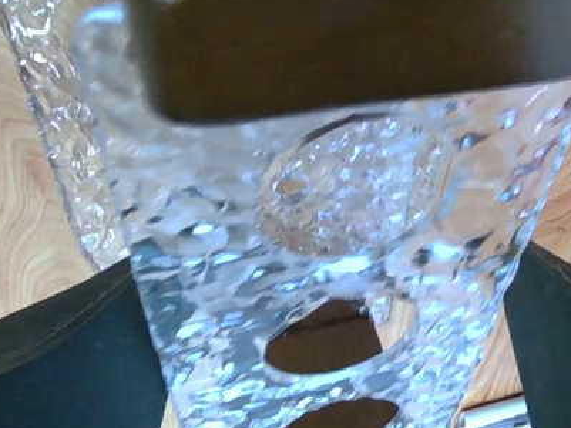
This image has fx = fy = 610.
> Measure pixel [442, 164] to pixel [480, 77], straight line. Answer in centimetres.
1.6 cm
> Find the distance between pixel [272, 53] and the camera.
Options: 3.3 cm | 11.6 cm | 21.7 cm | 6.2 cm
6.2 cm
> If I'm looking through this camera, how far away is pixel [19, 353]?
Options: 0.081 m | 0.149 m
0.081 m
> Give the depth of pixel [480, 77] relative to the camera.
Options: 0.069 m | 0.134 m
0.069 m
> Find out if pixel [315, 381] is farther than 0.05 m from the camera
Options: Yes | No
Yes
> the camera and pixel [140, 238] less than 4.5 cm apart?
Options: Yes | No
No
